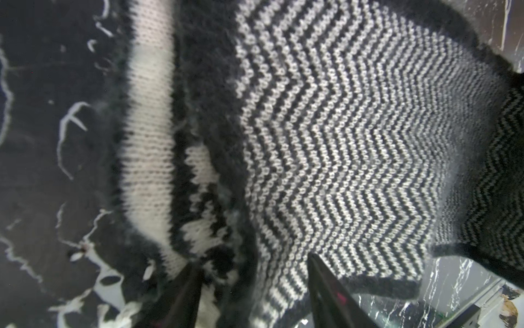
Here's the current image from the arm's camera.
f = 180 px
Question: Camera view: the scarf located at (x=354, y=141) left or right of the gripper?
Answer: right

Question: How far should I advance the hand so its fingertips are level with the scarf located at (x=354, y=141)? I need it in centimetres. Just the number.
Answer: 4.3

